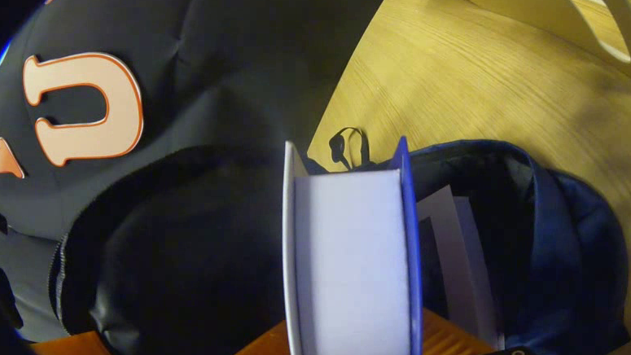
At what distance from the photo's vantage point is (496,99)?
192 mm

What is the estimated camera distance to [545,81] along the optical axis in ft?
0.459

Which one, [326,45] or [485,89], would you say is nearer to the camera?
[485,89]

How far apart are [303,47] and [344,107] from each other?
0.155 m

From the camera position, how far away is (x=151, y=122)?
419 millimetres

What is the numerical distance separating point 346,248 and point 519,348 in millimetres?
80

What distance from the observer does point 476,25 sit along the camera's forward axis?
19.9 cm

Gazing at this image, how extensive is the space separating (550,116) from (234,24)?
436 millimetres

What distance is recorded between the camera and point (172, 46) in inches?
12.84

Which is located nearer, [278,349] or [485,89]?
[278,349]

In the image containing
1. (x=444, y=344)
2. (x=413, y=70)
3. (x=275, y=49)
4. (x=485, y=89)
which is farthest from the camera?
(x=275, y=49)

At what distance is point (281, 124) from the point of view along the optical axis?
530 millimetres

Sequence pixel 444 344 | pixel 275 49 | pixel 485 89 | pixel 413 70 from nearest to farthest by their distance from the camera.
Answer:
1. pixel 444 344
2. pixel 485 89
3. pixel 413 70
4. pixel 275 49

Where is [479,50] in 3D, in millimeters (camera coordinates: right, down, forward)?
(167, -158, 204)

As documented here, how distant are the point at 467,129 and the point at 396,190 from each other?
0.653 ft

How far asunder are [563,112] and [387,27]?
1.098 feet

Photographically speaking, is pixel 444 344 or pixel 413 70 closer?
pixel 444 344

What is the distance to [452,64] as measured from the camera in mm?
241

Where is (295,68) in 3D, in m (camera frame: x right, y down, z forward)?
(-0.045, -0.239, 0.464)

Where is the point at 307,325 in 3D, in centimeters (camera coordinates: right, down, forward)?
(-0.4, 5.4, 7.2)

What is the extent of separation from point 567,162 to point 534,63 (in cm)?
10.7

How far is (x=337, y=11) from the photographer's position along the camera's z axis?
1.228 ft

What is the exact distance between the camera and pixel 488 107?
201 mm
